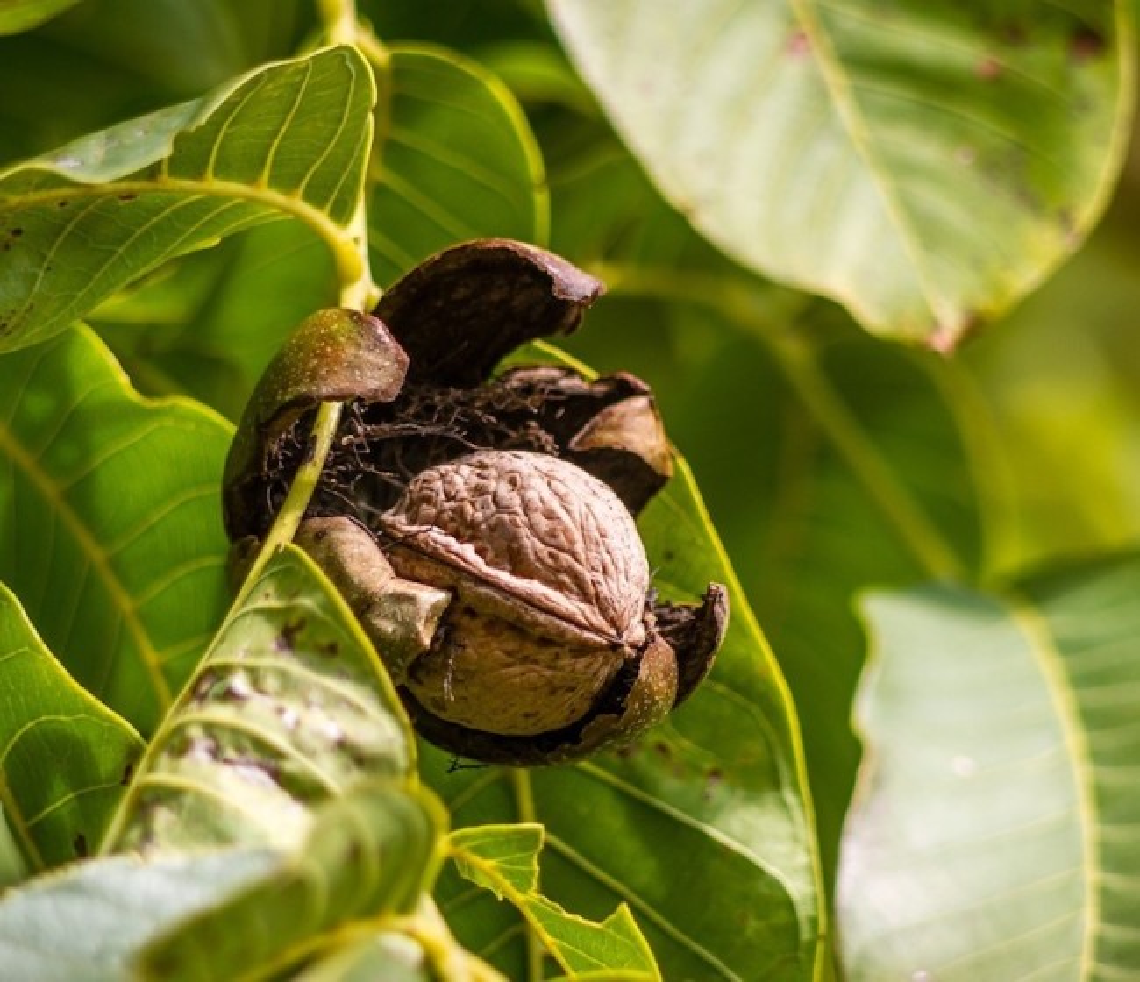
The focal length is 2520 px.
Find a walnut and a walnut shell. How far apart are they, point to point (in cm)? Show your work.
Walnut: at (484, 511), depth ≈ 31.5 cm
Walnut shell: at (520, 588), depth ≈ 31.0 cm
Difference in the image plane ≈ 1.0 cm
Depth difference = 31.5 - 31.0 = 0.5 cm
Distance = √(difference in the image plane² + depth difference²) = √(1.0² + 0.5²) = 1.1 cm
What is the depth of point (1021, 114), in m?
0.418
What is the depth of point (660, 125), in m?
0.395
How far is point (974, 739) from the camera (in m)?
0.412
